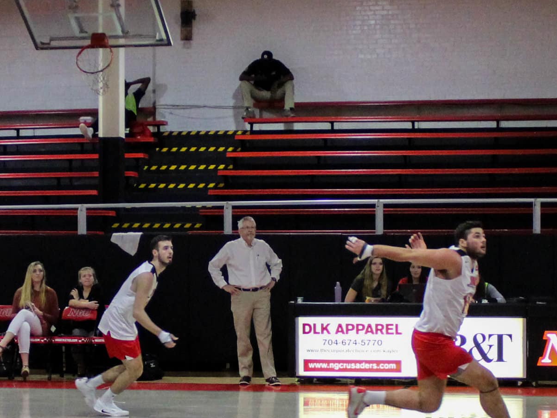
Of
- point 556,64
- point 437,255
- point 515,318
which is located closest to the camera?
point 437,255

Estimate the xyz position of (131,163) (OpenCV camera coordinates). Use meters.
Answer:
(-2.79, -0.87, 21.48)

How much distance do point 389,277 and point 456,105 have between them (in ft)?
28.3

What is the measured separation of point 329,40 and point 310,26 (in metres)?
0.49

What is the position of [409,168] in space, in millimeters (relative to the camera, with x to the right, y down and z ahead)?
(2292, -712, 20323)

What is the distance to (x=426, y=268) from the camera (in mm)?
14165

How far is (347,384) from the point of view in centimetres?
1337

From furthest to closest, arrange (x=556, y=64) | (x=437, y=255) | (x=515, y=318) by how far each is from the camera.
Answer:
(x=556, y=64), (x=515, y=318), (x=437, y=255)

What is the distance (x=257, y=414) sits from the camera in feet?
35.2

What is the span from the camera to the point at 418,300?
13.2 meters

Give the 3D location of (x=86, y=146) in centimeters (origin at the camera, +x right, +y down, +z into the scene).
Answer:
(-364, -118, 2146)

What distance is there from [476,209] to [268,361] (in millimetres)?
6471

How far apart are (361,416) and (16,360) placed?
5608 mm

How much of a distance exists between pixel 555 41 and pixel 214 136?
675 cm

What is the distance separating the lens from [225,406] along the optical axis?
11334 millimetres

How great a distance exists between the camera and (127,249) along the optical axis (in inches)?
573

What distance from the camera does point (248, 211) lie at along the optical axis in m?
18.7

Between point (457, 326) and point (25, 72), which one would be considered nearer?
point (457, 326)

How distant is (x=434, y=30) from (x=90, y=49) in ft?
26.3

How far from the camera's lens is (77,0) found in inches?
557

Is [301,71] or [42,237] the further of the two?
[301,71]

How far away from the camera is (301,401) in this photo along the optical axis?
11.7 metres
